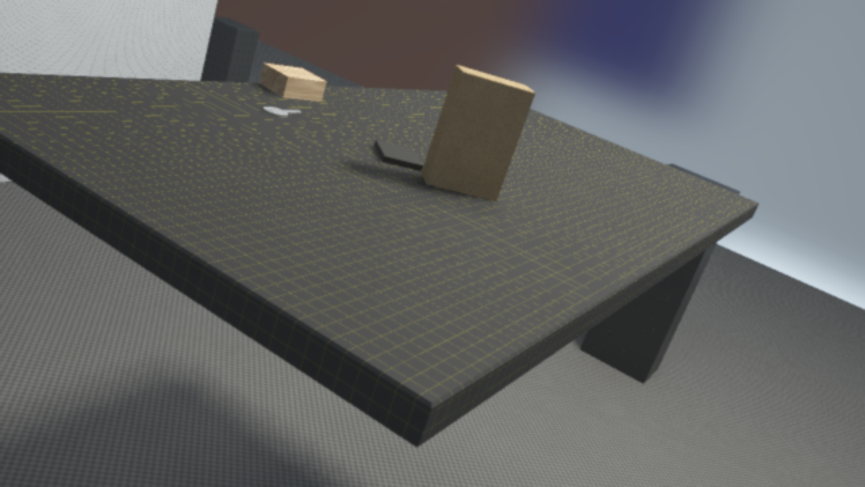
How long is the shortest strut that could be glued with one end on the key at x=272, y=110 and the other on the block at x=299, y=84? 2.4 inches
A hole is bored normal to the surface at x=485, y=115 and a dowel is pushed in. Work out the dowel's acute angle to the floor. 0 deg
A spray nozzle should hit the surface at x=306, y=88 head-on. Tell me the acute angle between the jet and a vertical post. 90 deg
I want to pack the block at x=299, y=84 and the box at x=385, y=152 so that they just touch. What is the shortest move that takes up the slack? 6.4 inches
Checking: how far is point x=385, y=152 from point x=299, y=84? 8.0 inches
